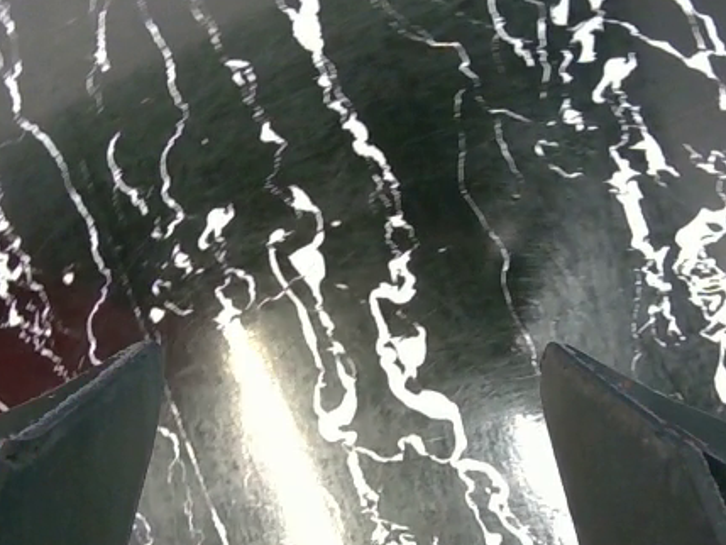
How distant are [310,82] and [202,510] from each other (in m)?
0.214

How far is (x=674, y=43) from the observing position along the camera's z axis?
28.1 cm

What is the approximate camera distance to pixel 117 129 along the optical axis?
0.315 meters

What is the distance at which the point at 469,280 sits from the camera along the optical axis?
0.987 ft

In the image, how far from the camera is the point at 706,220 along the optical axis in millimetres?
286

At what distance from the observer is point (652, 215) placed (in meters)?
0.288

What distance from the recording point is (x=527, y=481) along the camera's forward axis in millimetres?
306

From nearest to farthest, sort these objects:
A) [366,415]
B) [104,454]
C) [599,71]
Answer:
1. [104,454]
2. [599,71]
3. [366,415]

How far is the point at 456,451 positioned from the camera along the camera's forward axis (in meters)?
0.309

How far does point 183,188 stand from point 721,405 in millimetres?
264

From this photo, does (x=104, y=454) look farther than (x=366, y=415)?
No

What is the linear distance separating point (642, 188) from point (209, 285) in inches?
7.93

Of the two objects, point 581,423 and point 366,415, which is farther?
point 366,415

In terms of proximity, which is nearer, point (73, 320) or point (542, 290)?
point (542, 290)

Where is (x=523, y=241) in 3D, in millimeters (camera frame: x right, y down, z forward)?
(71, -14, 296)

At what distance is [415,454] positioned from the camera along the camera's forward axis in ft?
1.022

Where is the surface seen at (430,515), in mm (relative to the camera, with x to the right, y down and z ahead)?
(32, 115, 313)

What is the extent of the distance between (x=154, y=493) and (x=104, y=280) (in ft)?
0.360

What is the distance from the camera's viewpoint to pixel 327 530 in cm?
32.1

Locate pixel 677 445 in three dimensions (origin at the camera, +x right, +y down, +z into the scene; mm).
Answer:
(42, 23, 89)

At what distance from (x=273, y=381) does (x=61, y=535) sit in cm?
21.8

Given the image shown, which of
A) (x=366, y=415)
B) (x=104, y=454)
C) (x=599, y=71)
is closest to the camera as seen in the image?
(x=104, y=454)

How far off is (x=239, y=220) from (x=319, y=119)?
6.0 cm
